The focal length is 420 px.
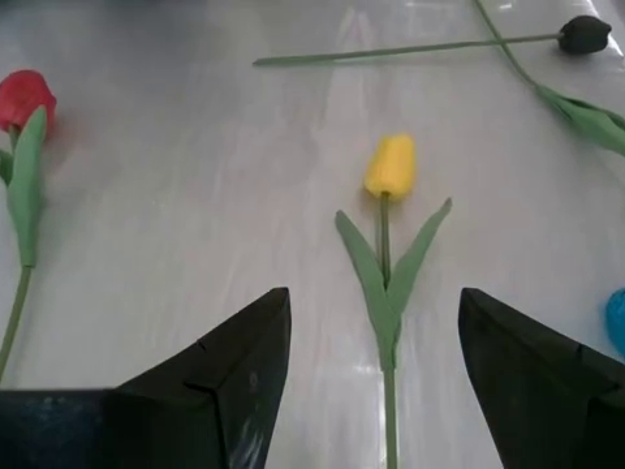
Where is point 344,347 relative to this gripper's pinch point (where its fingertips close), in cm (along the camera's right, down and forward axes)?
(0.2, 4.8, 13.9)

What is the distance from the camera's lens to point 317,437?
0.223 meters

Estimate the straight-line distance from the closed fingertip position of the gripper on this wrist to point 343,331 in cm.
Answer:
14.8

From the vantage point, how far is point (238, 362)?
6.7cm

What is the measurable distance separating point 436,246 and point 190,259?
0.163m

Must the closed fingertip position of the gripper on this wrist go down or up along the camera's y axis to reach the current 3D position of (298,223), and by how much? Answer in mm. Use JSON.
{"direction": "up", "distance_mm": 26}

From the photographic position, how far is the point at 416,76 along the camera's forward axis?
14.45 inches

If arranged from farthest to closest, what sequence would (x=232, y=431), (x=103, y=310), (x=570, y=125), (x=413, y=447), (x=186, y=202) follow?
(x=570, y=125)
(x=186, y=202)
(x=103, y=310)
(x=413, y=447)
(x=232, y=431)

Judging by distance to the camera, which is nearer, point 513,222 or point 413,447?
point 413,447

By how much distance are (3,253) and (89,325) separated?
0.075 m

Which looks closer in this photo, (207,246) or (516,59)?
(207,246)

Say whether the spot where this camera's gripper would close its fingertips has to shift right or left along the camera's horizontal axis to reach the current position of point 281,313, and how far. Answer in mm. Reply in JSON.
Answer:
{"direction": "left", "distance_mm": 23}

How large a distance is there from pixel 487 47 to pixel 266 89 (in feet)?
0.725

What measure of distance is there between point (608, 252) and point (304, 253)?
0.722 feet

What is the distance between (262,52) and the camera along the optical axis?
0.367m

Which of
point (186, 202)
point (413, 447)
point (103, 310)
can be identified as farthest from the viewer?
point (186, 202)

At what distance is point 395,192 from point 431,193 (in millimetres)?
42

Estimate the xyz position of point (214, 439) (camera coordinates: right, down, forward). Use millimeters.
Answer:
(-13, 28, 58)

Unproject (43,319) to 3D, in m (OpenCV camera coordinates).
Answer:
(-0.152, 0.048, 0.246)

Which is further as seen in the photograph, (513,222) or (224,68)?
(224,68)

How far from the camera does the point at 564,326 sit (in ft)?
0.854

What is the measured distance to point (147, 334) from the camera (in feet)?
0.803

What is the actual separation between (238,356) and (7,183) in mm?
287

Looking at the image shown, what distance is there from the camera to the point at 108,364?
0.236 metres

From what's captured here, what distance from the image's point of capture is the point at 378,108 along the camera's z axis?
13.55 inches

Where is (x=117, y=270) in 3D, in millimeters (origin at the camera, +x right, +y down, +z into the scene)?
(-118, 22, 262)

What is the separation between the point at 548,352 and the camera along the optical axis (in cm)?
6.8
